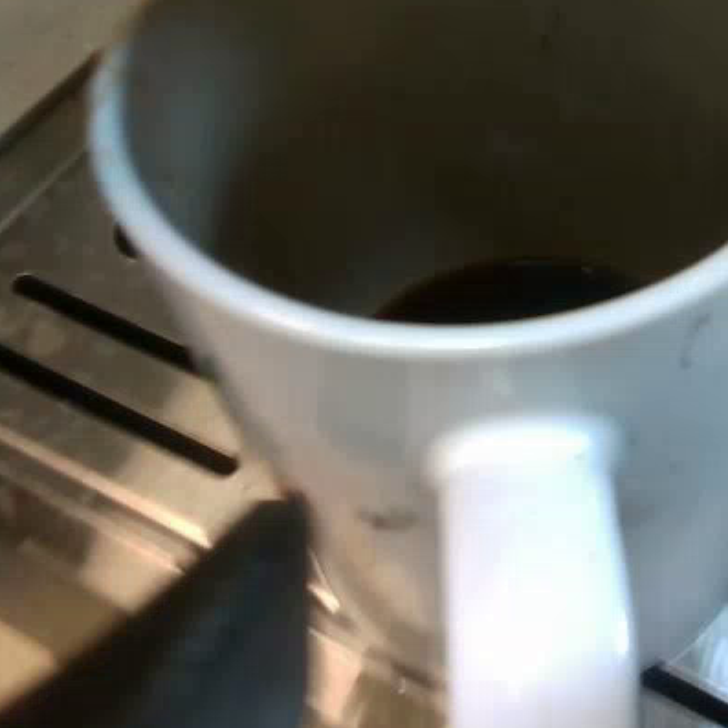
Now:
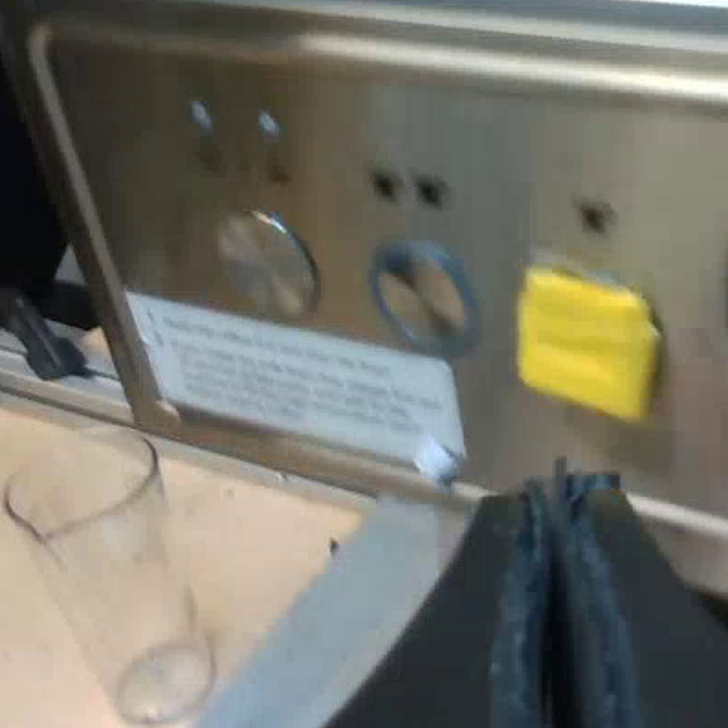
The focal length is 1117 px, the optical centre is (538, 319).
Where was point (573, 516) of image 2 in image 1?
on the gripper
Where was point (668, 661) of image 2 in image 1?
on the gripper
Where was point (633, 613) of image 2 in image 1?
on the gripper
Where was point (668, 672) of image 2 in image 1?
on the gripper
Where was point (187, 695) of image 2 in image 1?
out of view
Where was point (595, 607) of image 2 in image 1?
on the gripper
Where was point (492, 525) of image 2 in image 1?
on the gripper
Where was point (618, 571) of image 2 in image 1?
on the gripper
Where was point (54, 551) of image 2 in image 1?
out of view
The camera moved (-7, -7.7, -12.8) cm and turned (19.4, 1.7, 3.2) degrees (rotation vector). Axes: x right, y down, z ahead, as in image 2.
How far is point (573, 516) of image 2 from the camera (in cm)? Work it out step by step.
Match in image 1: it moves with the camera, so can't triangulate
Estimated depth ≈ 10.7 cm
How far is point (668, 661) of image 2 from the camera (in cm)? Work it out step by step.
Match in image 1: it moves with the camera, so can't triangulate
Estimated depth ≈ 7.9 cm
